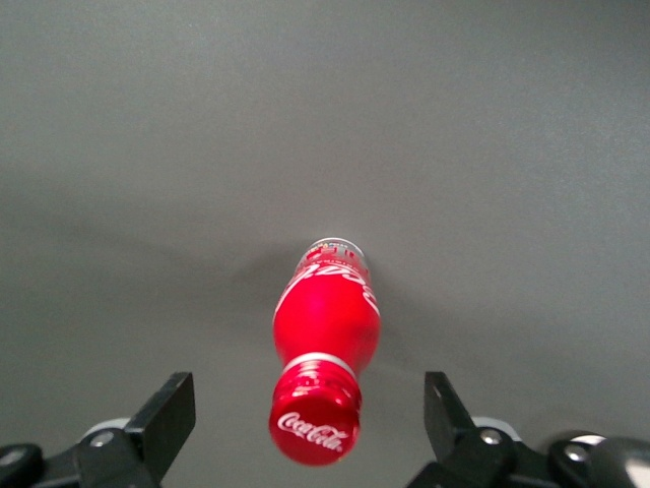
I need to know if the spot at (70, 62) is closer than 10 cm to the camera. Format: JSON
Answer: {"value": false}
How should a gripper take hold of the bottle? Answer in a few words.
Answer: Gently, around its sides
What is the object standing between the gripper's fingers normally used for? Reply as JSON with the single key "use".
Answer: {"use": "holding a soft drink"}
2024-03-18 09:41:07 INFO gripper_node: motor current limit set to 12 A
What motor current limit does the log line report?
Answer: The log line reports a motor current limit of 12 A.
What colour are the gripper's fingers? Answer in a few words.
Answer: Black
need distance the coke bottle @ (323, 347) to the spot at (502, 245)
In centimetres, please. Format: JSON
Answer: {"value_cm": 19.0}
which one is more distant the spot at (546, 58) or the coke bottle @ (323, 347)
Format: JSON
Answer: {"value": "spot at (546, 58)"}
